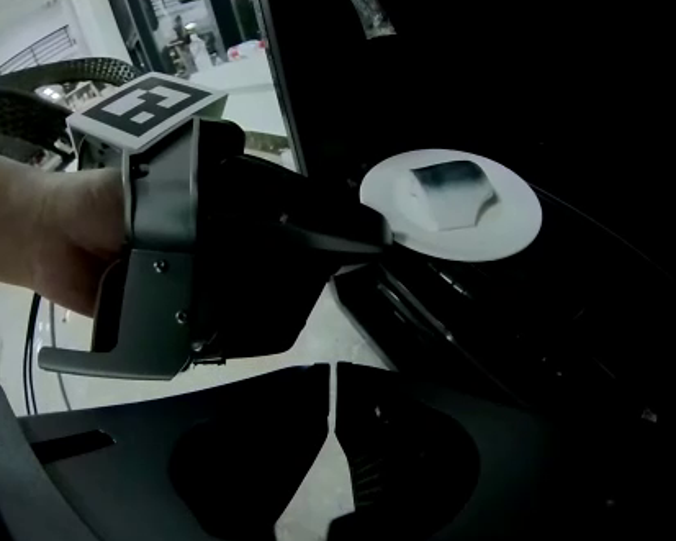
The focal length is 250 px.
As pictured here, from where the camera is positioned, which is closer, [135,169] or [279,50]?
[135,169]

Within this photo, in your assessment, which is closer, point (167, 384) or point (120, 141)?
point (120, 141)

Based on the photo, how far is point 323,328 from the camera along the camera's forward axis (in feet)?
1.41

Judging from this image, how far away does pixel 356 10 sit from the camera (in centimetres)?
11.8

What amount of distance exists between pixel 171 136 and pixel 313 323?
380mm

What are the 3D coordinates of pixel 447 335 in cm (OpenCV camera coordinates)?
(11.0, 6.7, 23.9)

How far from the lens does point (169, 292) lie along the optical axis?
3.92 inches

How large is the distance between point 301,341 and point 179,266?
1.126 ft

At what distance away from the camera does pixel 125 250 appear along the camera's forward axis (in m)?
0.10

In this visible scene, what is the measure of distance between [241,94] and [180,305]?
960 mm

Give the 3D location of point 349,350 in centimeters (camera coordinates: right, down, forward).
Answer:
(1.9, 12.9, 39.9)

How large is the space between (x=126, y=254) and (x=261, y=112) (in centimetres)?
86.9

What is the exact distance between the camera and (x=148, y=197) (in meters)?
0.09

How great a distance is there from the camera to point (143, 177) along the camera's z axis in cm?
9.0

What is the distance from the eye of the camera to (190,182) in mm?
94

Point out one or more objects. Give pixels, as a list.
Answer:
- food (450, 187)
- plate (504, 227)

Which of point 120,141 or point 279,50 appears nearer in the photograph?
point 120,141

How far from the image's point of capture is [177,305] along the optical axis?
0.10 metres
